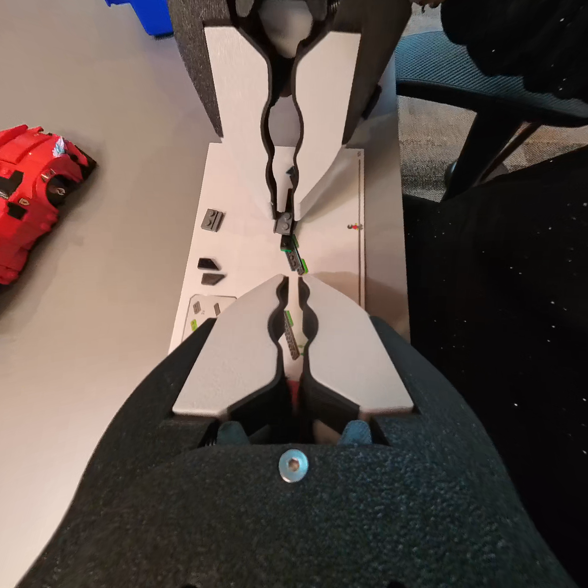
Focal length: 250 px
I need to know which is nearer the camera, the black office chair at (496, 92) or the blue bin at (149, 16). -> I'd say the blue bin.
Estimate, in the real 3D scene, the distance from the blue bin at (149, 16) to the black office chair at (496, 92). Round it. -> My estimate is 34 cm.
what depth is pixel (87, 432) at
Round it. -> Pixel (87, 432) sits about 15 cm away.
